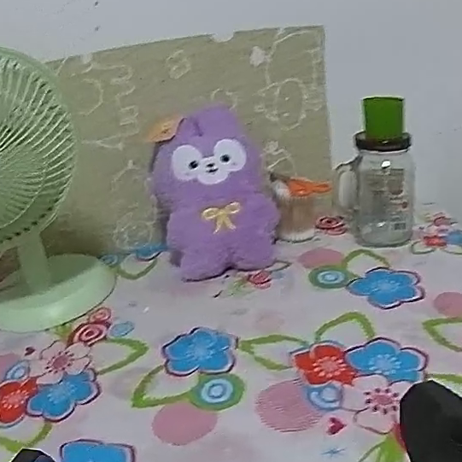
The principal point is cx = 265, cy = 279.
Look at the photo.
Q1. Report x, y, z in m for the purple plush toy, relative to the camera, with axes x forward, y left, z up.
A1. (0.611, 0.066, 0.131)

